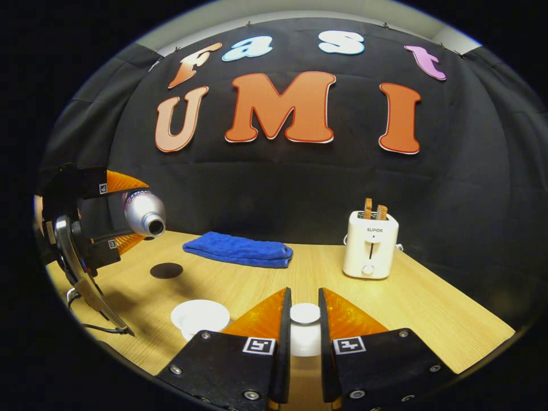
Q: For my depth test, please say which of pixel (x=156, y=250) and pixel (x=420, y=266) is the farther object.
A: pixel (x=156, y=250)
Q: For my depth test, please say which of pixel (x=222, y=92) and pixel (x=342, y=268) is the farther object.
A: pixel (x=222, y=92)
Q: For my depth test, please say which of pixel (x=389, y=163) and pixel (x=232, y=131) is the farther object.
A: pixel (x=232, y=131)
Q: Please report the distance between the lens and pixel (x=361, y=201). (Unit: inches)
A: 23
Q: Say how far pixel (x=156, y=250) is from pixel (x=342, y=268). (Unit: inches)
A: 26
